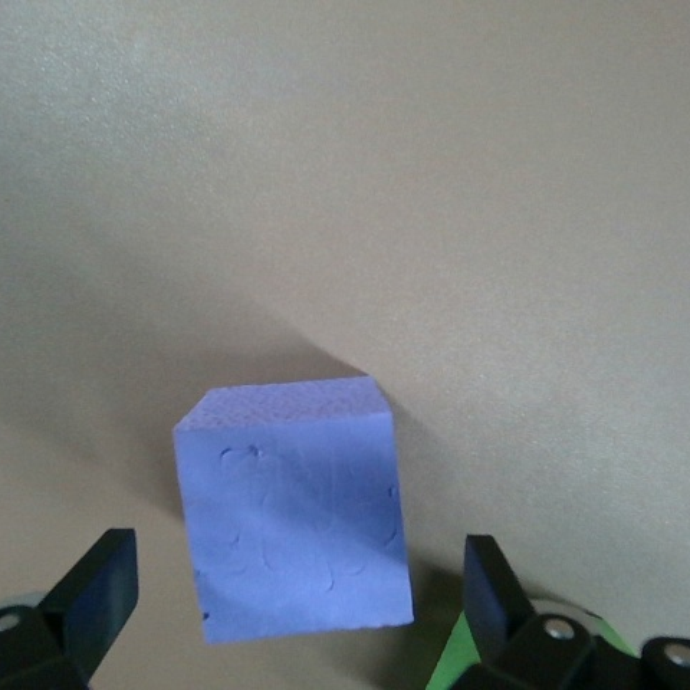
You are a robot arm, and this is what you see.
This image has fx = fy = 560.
**Self-check: in my camera frame, up or down to aim at the purple block @ (301, 508)?**
up

**What's the range from the camera to the purple block @ (301, 508), in inches?**
roughly 5.8 inches

